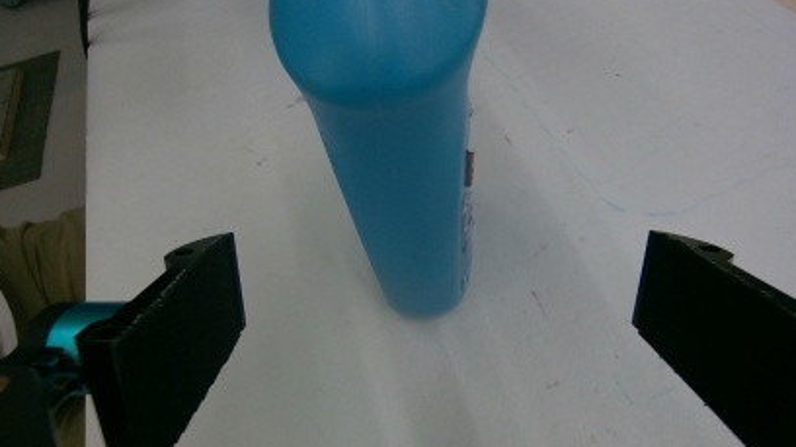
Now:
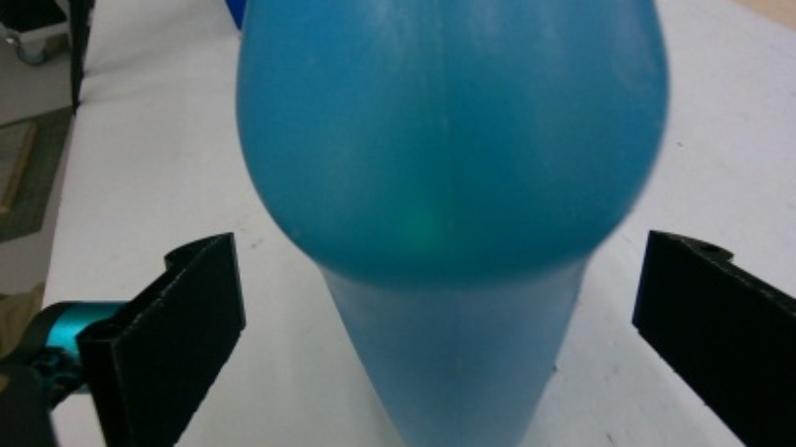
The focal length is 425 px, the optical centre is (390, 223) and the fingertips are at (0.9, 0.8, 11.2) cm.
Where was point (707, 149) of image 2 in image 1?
[640, 79]
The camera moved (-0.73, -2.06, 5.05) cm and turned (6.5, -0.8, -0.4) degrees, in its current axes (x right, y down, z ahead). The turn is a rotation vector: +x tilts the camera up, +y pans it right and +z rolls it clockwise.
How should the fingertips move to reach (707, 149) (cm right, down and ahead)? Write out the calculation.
Match in image 1: (640, 79)
Lens distortion: small
Corrected for the turn = (640, 79) rotated by (-6.5, 0.8, 0.4) degrees = (641, 132)
Shift in x = 641 - 707 = -66 px
Pixels from centre = 641 - 390 = 251 px
Depth = (focal length * move right - pixels from centre * move ahead) / shift = (425 * (-0.73) - 251 * 5.05) / (-66) = (-310.25 - 1267.55) / (-66) = -1577.8 / (-66) = 23.9 cm
Right of the camera ~ 18.0 cm
Down from the camera ~ -4.2 cm
Offset = (right, down, depth) - fingertips = (18.0, -4.2, 23.9) - (0.9, 0.8, 11.2) = (17.1, -5.0, 12.7) cm
Between the fingers? no
